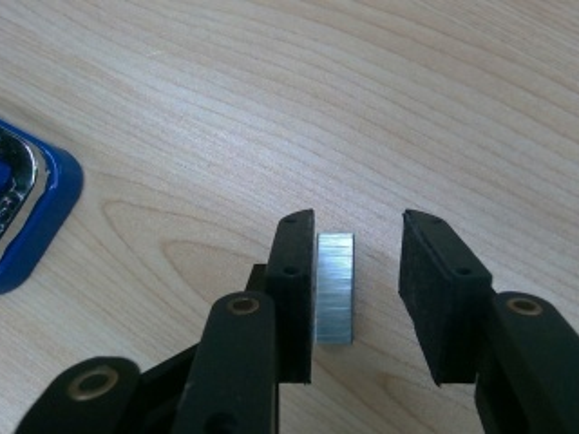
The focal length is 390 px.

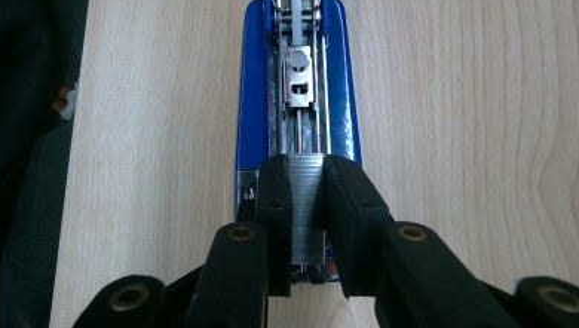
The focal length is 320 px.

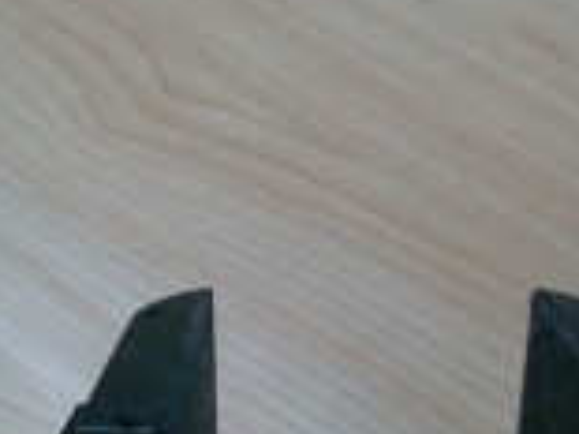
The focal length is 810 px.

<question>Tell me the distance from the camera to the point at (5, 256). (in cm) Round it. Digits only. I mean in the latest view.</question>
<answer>23</answer>
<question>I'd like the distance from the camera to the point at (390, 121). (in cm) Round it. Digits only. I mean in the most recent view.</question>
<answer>26</answer>
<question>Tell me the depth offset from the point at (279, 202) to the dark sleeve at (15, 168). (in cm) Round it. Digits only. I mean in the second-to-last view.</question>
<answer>13</answer>
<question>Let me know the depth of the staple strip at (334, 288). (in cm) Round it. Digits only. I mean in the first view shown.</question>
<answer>13</answer>
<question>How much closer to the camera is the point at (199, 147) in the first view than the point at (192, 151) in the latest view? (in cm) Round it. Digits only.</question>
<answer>10</answer>
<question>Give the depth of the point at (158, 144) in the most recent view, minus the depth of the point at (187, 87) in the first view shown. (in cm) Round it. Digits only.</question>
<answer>10</answer>
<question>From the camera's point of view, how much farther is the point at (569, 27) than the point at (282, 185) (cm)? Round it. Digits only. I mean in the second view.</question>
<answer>8</answer>
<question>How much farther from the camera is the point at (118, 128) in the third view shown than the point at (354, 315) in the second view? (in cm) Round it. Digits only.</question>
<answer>11</answer>
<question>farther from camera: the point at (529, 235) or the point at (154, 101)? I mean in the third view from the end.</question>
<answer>point at (154, 101)</answer>
